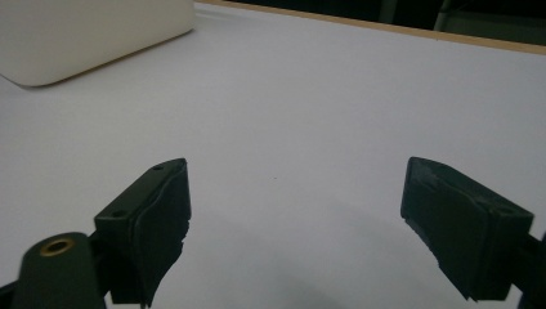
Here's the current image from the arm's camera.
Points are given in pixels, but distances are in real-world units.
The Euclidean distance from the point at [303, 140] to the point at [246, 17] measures 0.337 m.
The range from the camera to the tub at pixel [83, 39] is 0.295 m.
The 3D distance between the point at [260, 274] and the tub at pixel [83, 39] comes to 0.311 m.
